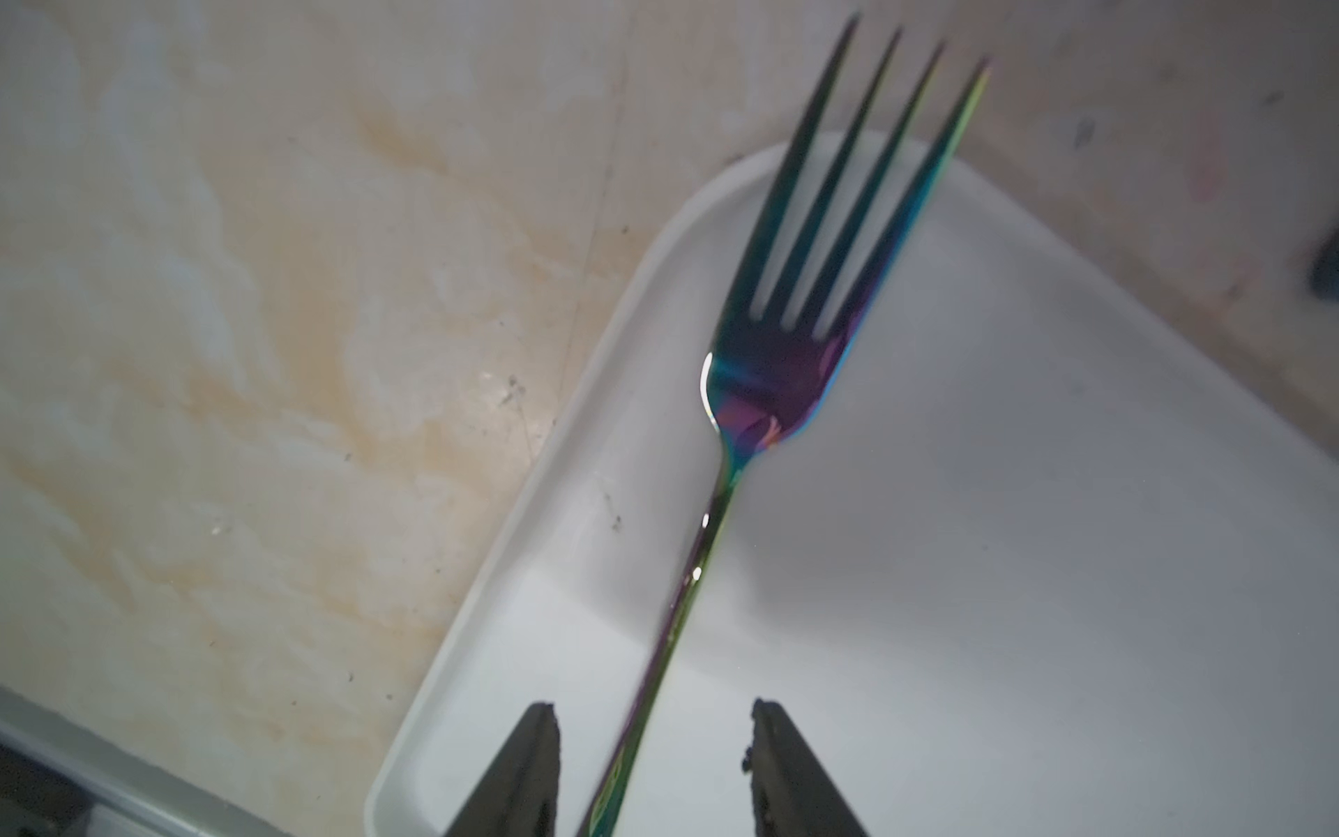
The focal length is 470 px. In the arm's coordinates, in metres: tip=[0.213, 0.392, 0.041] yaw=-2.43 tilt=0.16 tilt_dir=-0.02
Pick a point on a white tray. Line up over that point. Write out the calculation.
White tray: at (1015, 508)
Where the gripper would land: (692, 636)
Gap right in the image ≈ 0.060 m
Gap up in the image ≈ 0.036 m
Image right, in the arm's axes = (cos(yaw), sin(yaw)) = (cos(-2.43), sin(-2.43)) = (-0.757, -0.653)
Image up, in the arm's axes = (-sin(yaw), cos(yaw)) = (0.653, -0.757)
Move = gap right × image right + gap up × image up = 0.060 × (-0.757, -0.653) + 0.036 × (0.653, -0.757) = (-0.022, -0.066) m
Goal = tip + move = (0.213, 0.392) + (-0.022, -0.066) = (0.191, 0.326) m
Distance to move = √((-0.022)² + (-0.066)²) = 0.070 m
Lined up already (within 0.02 m)? 0.070 ≥ 0.02, so no
